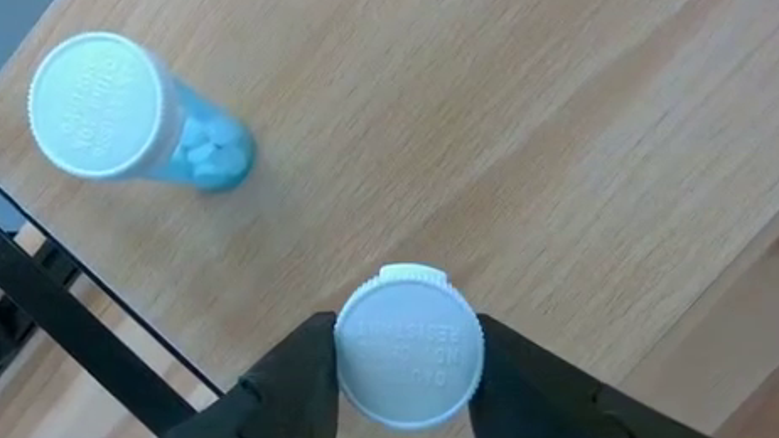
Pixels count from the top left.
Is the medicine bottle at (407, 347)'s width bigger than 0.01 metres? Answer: Yes
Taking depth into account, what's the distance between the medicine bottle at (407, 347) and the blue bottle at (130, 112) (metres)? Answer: 0.063
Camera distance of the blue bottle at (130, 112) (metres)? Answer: 0.095
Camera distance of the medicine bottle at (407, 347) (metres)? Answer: 0.095
